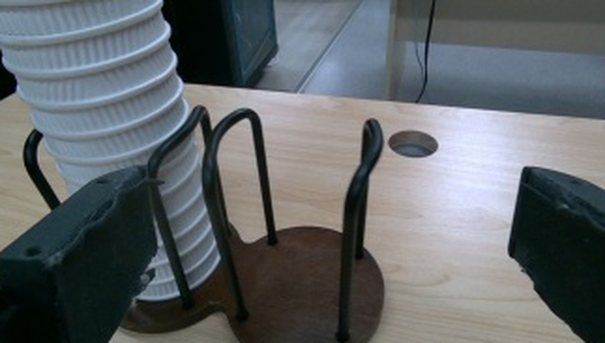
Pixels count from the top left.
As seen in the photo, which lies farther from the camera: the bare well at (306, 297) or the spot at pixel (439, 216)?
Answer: the spot at pixel (439, 216)
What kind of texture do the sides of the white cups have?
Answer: Fine vertical ribs
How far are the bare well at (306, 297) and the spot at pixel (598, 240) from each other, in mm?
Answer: 217 millimeters
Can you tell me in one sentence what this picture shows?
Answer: A stack of white ribbed cups stands in a dark wooden holder with black metal loops on a light wood table, between two dark gripper fingers.
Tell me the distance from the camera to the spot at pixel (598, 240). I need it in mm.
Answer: 68 millimeters
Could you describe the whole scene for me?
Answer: A light wood-grain table holds a dark brown wooden stand with bent black metal rods, and a tall stack of white cups fills its left side while the right side is empty. A round hole is cut into the tabletop behind the stand, and a dark gripper finger reaches in from each side. Beyond the table there is a grey floor, a dark piece of furniture and a hanging black cable.
